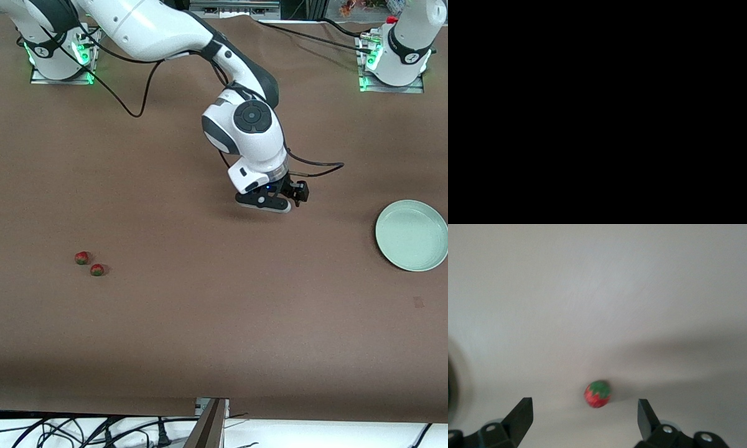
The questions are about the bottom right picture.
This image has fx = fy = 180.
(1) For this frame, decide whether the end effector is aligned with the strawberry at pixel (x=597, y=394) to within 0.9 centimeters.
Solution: no
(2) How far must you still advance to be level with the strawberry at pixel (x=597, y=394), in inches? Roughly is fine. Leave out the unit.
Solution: 2
